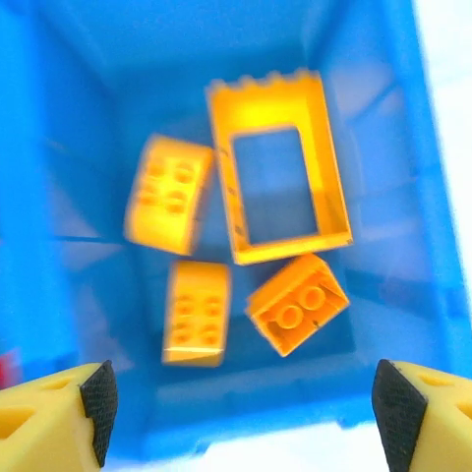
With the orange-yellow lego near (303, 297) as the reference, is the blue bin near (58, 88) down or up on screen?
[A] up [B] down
[A]

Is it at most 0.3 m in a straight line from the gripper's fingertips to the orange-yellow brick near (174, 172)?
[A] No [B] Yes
[B]

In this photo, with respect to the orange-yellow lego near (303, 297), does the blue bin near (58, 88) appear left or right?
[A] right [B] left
[B]

